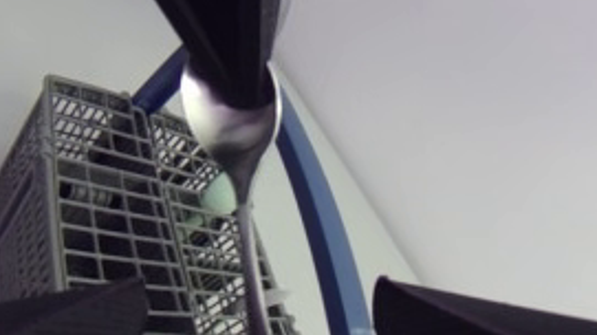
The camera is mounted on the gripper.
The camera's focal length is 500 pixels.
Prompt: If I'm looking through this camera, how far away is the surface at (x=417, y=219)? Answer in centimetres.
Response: 80.4

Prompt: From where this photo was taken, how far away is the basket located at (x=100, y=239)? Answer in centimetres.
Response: 23.6

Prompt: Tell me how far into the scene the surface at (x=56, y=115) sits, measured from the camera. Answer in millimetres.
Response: 268

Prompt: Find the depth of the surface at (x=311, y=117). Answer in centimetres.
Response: 88.5

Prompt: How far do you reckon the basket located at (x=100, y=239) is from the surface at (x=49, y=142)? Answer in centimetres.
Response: 6.0

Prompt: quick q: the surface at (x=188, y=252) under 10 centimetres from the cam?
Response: No

